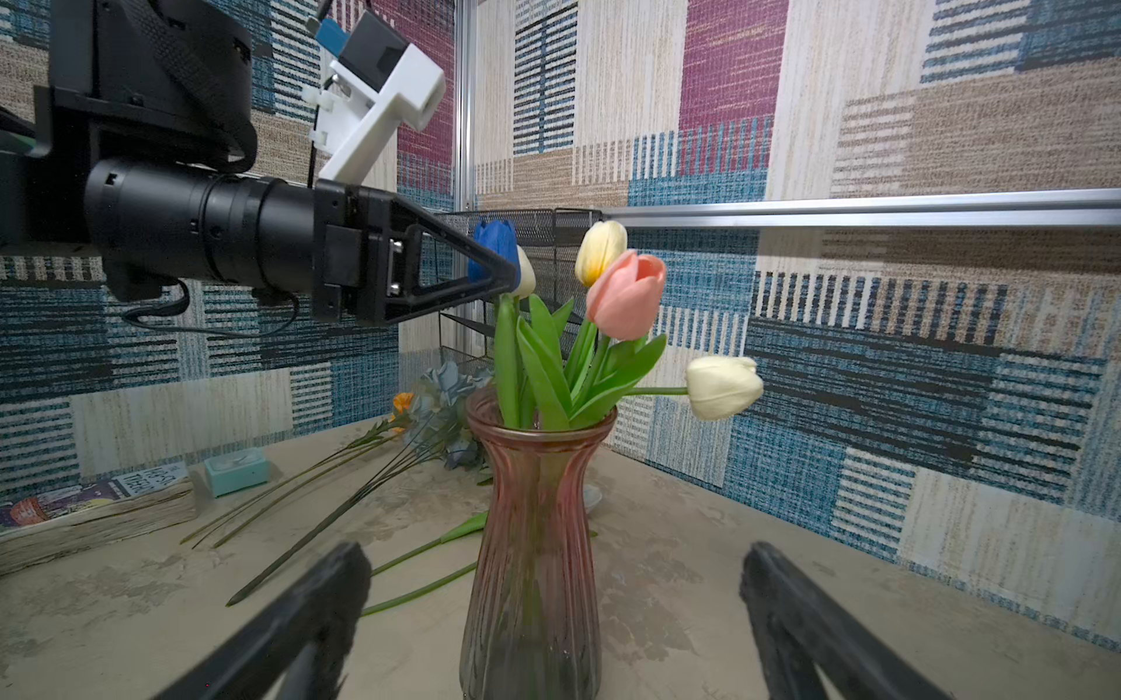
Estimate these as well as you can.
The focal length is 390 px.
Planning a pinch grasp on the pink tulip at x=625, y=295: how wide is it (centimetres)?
3.1 cm
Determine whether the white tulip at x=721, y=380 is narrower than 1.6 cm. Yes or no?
no
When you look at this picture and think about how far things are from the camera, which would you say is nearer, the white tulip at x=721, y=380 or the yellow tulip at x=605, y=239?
the white tulip
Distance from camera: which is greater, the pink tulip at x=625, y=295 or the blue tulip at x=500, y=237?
the blue tulip
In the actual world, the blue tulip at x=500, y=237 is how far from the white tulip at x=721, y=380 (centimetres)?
16.8 cm
